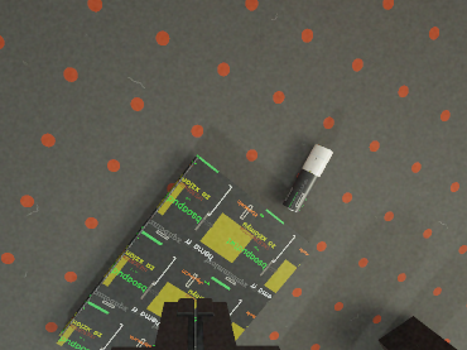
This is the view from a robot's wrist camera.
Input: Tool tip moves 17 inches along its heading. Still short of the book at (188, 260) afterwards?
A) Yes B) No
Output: B
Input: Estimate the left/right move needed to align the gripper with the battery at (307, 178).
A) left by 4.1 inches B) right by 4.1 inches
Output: B
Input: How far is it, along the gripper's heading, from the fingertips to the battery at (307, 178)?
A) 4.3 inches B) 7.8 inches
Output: B
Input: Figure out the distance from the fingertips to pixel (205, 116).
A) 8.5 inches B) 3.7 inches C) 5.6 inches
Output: A
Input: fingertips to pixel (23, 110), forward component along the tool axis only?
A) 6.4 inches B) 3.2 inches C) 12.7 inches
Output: A
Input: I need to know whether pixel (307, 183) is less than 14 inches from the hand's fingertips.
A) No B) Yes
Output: B
